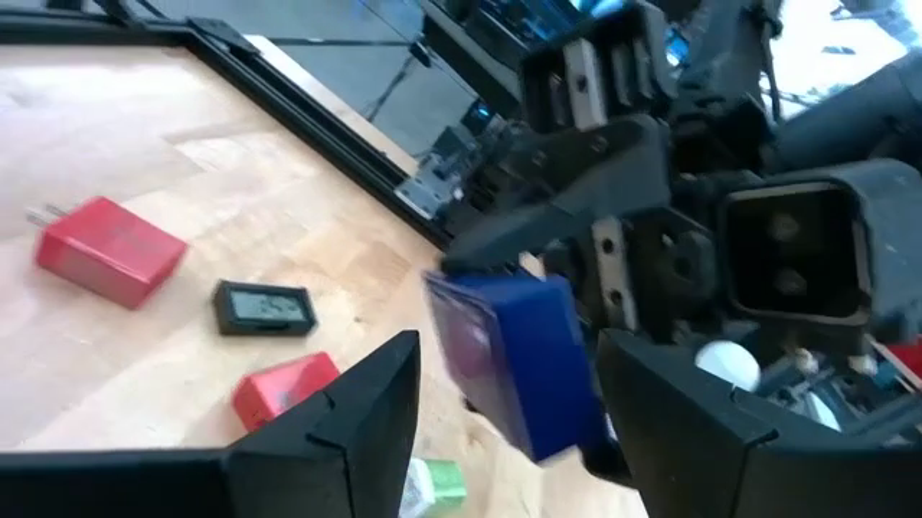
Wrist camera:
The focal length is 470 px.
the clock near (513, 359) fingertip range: 0.6 in
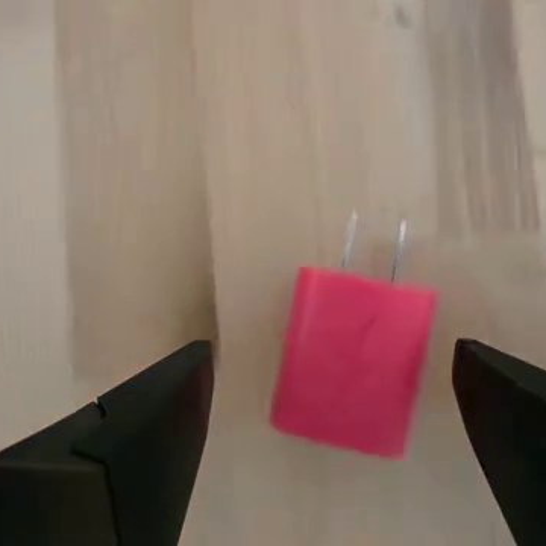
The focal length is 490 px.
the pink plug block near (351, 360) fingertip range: 0.2 in
